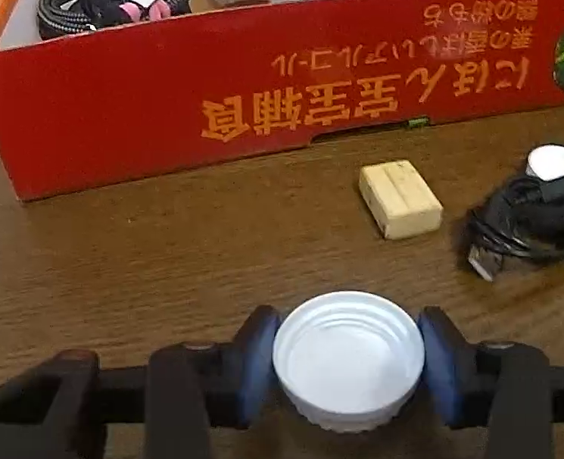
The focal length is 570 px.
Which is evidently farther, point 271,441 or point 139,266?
point 139,266

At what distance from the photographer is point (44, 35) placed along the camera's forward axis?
257 mm

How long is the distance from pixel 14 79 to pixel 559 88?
0.253m

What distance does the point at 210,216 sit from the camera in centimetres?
22.0

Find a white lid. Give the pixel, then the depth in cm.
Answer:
(349, 360), 13.2 cm

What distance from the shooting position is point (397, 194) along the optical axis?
204 mm

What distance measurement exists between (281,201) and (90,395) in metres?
0.143

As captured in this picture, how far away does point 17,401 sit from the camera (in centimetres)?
8.5

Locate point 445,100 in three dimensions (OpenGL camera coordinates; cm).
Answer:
(7.4, 5.9, -24.7)

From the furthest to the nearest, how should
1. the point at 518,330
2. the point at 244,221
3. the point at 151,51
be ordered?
1. the point at 244,221
2. the point at 151,51
3. the point at 518,330

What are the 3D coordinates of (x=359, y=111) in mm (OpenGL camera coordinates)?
(33, 51, -240)

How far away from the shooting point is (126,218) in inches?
8.70

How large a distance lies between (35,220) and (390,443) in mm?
165

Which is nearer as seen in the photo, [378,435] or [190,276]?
[378,435]

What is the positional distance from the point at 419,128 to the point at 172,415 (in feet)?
0.682

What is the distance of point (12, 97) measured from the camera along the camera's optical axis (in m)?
0.194

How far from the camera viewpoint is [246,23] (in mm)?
197

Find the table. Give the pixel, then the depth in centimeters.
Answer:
(54, 281), 19.8 centimeters

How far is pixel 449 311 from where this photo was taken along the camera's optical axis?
0.590ft
